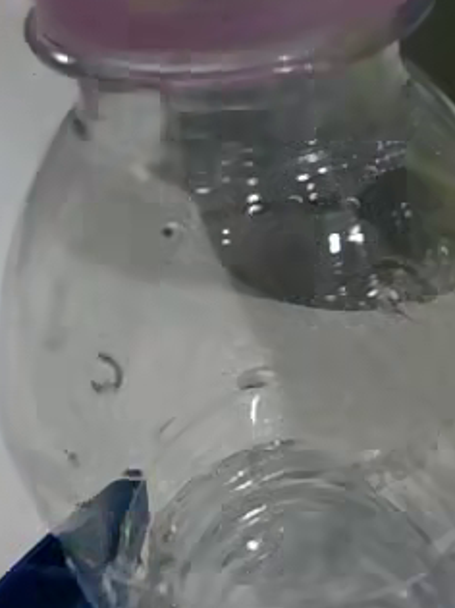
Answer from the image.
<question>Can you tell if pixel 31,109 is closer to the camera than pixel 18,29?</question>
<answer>yes</answer>
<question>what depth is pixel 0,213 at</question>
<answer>417 mm</answer>
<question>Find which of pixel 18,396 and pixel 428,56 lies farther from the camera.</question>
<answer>pixel 18,396</answer>
